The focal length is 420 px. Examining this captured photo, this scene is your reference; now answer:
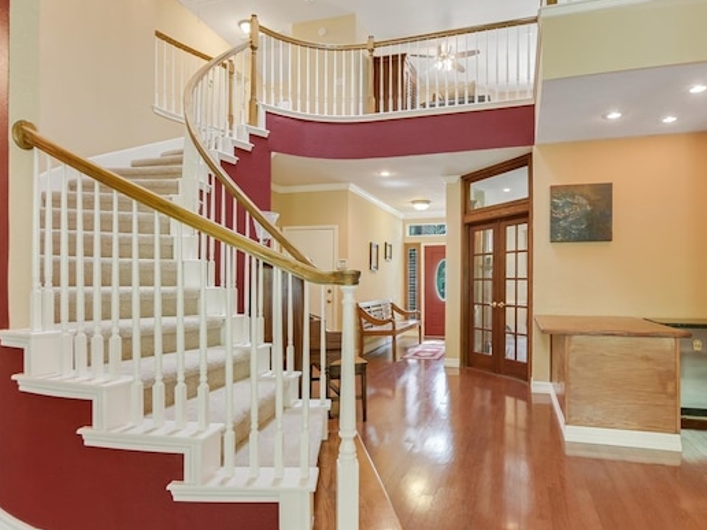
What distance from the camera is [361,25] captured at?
6.60 metres

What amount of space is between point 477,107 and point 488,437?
3.38 m

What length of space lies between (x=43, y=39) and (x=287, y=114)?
2252mm

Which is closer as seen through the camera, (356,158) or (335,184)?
(356,158)

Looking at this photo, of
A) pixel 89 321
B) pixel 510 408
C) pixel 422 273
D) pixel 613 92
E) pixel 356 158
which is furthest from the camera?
pixel 422 273

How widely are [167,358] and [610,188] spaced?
428 centimetres

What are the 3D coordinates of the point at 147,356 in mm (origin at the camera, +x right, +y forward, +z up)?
(-1056, 2266, -475)

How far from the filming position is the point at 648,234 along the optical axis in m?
4.08

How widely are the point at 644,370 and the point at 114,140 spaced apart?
477 centimetres

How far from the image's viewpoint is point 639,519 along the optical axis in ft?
6.65

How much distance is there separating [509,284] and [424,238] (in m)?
4.51

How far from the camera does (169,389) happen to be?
206 cm

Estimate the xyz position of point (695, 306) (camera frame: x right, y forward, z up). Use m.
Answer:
(3.35, 3.93, -0.40)

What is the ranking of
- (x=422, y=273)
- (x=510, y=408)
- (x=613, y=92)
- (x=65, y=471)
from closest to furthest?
(x=65, y=471)
(x=613, y=92)
(x=510, y=408)
(x=422, y=273)

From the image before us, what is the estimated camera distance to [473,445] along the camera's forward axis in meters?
3.01

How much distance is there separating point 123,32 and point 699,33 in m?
4.78

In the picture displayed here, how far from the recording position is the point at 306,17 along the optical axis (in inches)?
261

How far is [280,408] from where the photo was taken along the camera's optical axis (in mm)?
1705

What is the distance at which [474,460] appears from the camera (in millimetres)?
2756

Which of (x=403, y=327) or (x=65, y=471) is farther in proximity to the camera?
(x=403, y=327)

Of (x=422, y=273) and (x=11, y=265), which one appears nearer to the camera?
(x=11, y=265)

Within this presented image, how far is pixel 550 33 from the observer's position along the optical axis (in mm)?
2985

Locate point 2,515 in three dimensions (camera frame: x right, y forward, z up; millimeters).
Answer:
(-1667, 2136, -1197)
